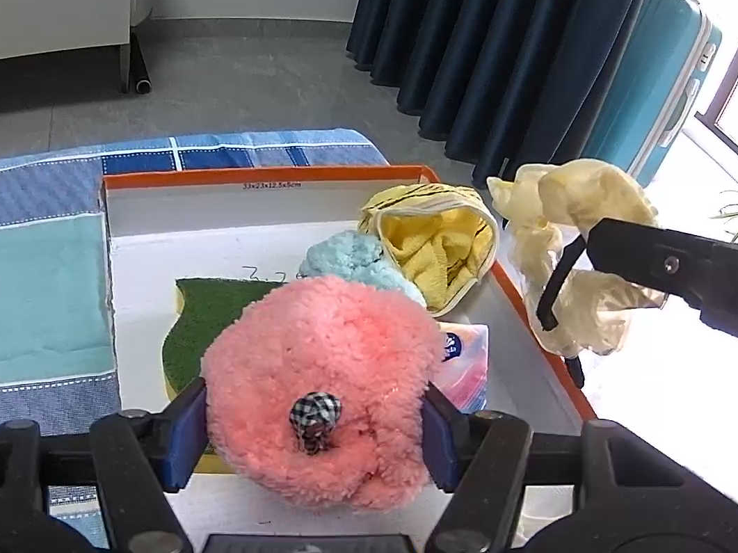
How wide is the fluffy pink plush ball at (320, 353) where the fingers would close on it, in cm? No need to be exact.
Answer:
6 centimeters wide.
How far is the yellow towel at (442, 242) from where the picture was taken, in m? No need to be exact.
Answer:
Around 0.27 meters.
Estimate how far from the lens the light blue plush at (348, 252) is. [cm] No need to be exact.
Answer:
It's about 24 centimeters away.
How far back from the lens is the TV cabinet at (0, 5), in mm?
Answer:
The TV cabinet at (0, 5) sits about 719 millimeters away.
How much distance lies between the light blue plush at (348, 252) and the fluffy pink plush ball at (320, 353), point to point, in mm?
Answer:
120 millimeters or so.
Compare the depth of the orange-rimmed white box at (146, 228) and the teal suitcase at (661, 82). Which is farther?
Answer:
The teal suitcase is the more distant one.
